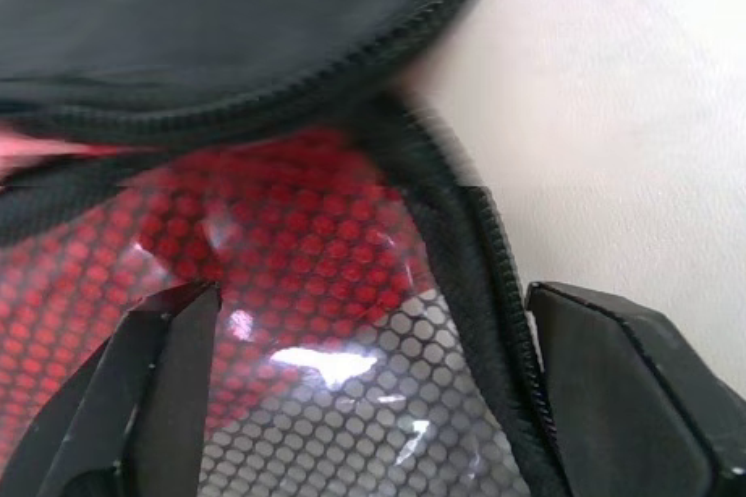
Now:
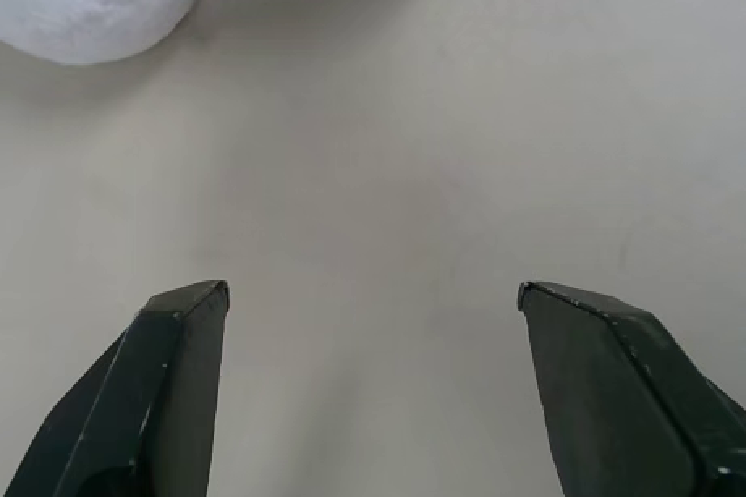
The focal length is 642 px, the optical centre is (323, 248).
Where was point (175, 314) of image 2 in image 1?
on the gripper
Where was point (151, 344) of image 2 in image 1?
on the gripper
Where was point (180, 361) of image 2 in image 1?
on the gripper
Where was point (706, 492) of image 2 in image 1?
on the gripper
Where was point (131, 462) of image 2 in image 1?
on the gripper
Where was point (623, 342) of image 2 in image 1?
on the gripper
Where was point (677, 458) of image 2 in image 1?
on the gripper
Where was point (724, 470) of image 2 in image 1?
on the gripper
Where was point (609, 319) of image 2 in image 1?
on the gripper
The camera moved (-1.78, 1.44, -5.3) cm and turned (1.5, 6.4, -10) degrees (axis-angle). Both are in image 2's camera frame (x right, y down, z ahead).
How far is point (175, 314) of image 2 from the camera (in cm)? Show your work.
Match in image 1: it moves with the camera, so can't triangulate
Depth by eye ~ 7.7 cm
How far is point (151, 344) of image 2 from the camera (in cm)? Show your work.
Match in image 1: it moves with the camera, so can't triangulate
Depth by eye ~ 7.3 cm
